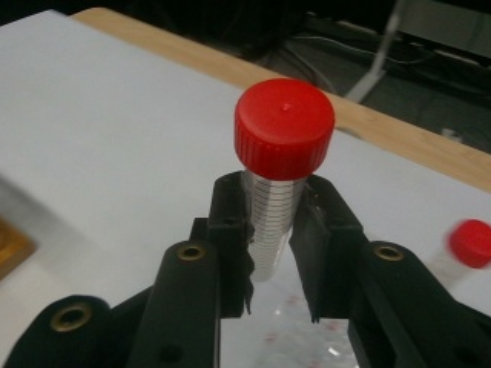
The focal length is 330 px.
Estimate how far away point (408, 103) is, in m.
1.53
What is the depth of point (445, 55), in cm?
180.4
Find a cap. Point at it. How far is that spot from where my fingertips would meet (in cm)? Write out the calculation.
Where the fingertips would meet: at (263, 203), depth ≈ 11.2 cm
Cap: at (284, 109), depth ≈ 6.0 cm
Forward = object depth - fingertip depth = 6.0 - 11.2 = -5.2 cm
Right of the fingertips ≈ 0.0 cm
Down from the fingertips ≈ -2.0 cm
Total distance = sqrt(forward^2 + right^2 + down^2) = sqrt((-5.2)^2 + 0.0^2 + (-2.0)^2) = 5.6 cm
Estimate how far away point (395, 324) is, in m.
0.05
